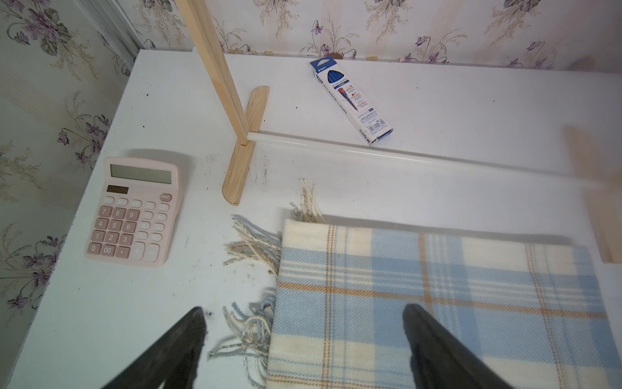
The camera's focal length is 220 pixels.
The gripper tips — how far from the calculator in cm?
approx. 34.7 cm

